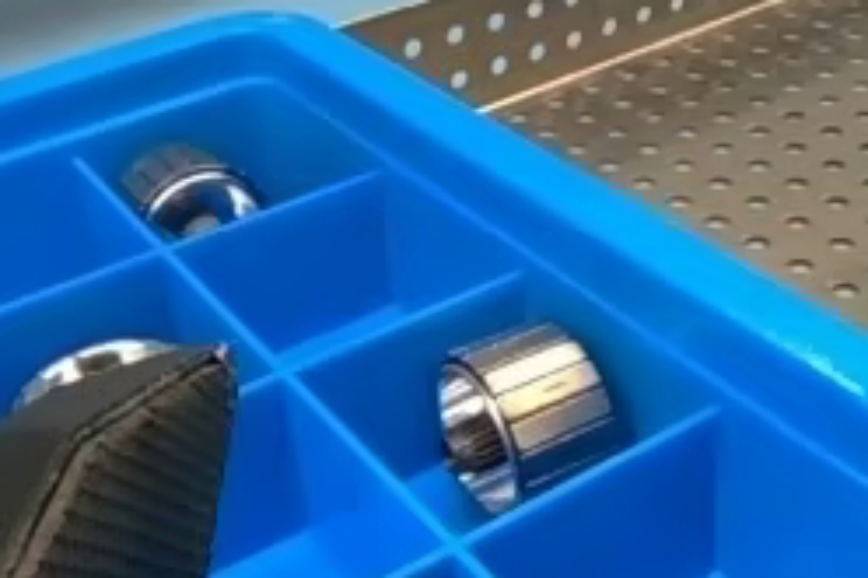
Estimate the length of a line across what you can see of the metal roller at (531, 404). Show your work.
True span ≈ 3.0 cm
Edge pixels: (447, 447), (597, 371)
Span in pixels = √((597 − 447)² + (447 − 371)²) = 168 px
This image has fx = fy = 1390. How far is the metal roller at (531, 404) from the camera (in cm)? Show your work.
Depth = focal length × true span ÷ span in pixels = 1390 × 3.0 ÷ 168 = 24.8 cm
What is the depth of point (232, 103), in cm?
33.8
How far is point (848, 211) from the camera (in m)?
0.378
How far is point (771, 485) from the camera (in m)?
0.218
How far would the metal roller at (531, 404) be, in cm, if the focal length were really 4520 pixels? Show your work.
Depth = focal length × true span ÷ span in pixels = 4520 × 3.0 ÷ 168 = 80.7 cm
